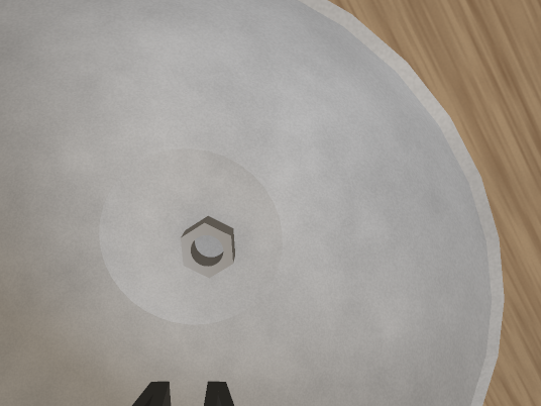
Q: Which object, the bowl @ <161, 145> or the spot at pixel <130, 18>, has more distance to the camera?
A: the bowl @ <161, 145>
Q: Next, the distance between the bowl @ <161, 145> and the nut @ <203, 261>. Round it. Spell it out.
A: five centimetres
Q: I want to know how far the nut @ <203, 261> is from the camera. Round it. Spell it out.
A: twenty centimetres
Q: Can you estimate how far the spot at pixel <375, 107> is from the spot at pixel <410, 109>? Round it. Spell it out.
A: two centimetres
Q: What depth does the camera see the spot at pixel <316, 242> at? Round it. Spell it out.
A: twenty centimetres
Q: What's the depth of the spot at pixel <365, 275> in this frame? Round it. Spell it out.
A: nineteen centimetres
